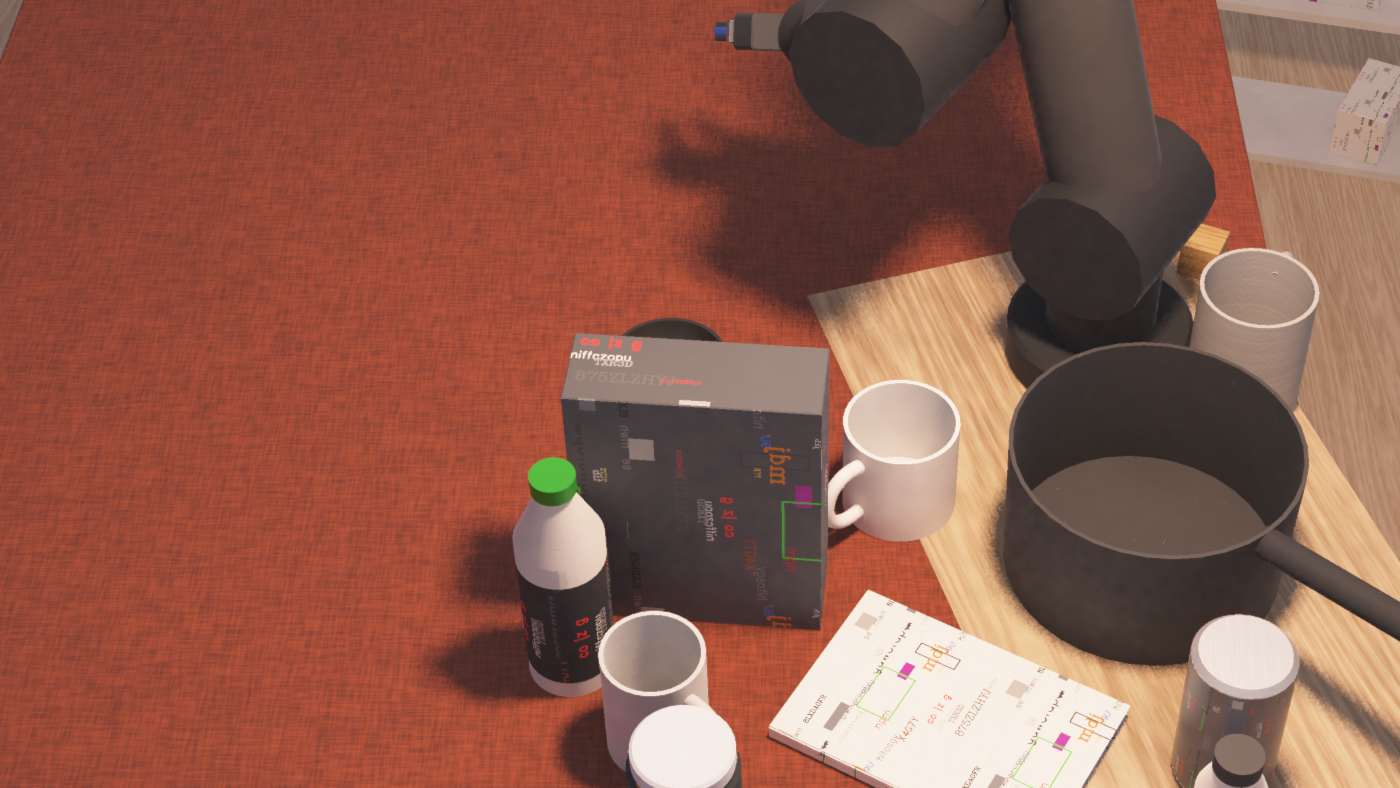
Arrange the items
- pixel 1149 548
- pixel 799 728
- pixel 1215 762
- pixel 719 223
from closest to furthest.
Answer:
1. pixel 1215 762
2. pixel 799 728
3. pixel 1149 548
4. pixel 719 223

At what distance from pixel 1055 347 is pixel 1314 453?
0.670ft

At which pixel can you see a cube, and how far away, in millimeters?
[1202,250], 1869 millimeters

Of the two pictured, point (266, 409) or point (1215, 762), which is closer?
point (1215, 762)

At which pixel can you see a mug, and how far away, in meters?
(1258,301), 1.785 meters

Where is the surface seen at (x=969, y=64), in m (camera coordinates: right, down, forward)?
(0.183, -0.224, 1.621)

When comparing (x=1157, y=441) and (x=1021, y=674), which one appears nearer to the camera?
(x=1021, y=674)

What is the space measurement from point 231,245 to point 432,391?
24.9 centimetres

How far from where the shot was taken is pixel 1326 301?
3.028 meters

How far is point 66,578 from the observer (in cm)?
171.1

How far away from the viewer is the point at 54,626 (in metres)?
1.680

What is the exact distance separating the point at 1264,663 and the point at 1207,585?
10.4 centimetres

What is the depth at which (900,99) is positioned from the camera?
1593 mm

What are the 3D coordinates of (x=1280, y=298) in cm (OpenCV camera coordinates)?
(43.1, -7.1, 177.3)

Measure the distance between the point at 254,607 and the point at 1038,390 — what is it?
571 millimetres

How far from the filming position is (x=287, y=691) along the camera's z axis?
163.3 centimetres

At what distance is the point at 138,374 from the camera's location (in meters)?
1.854

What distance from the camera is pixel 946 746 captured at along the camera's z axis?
61.80 inches

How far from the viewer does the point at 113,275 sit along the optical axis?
1.935m
